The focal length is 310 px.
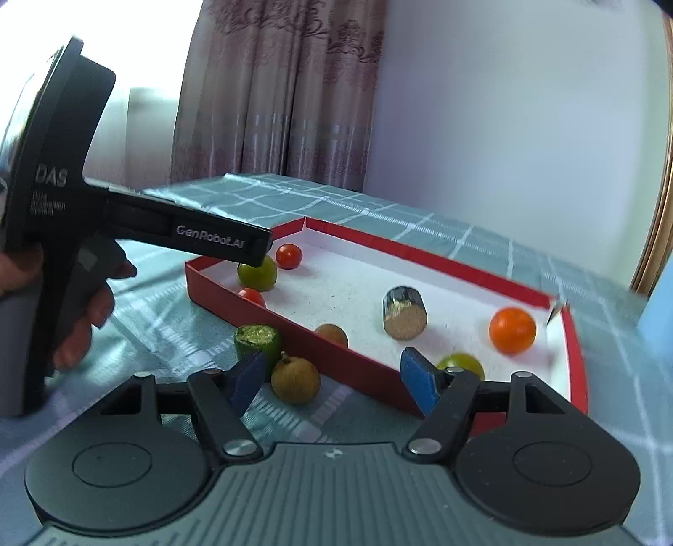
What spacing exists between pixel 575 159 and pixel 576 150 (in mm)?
33

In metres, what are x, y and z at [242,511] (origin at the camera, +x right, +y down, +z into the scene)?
(-0.015, 0.037, 0.039)

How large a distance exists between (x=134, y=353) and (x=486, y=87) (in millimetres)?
1277

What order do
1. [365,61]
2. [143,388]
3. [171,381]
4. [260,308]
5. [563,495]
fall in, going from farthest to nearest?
1. [365,61]
2. [260,308]
3. [171,381]
4. [143,388]
5. [563,495]

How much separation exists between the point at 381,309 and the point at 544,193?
0.971 metres

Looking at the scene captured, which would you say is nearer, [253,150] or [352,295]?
[352,295]

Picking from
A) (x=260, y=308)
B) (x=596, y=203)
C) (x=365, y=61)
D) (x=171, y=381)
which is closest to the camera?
(x=171, y=381)

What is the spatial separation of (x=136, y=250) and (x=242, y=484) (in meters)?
0.362

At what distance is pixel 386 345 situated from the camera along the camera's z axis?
236 mm

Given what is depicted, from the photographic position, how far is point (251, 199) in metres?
0.561

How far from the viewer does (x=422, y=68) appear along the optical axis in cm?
105.9

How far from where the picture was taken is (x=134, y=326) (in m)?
0.207

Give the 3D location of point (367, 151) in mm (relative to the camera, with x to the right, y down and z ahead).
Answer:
(161, -605, 1378)

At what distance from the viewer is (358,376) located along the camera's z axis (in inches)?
7.14

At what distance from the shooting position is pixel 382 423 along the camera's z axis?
169mm

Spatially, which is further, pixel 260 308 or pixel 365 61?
pixel 365 61

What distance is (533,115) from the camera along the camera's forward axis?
2.694 ft

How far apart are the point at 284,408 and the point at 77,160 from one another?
167 millimetres

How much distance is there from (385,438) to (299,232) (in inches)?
10.92

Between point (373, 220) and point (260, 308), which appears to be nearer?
point (260, 308)

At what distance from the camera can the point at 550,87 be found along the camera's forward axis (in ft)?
2.410

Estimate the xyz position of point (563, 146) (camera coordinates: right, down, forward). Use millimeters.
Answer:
(778, -455, 778)

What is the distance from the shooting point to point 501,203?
3.323 feet
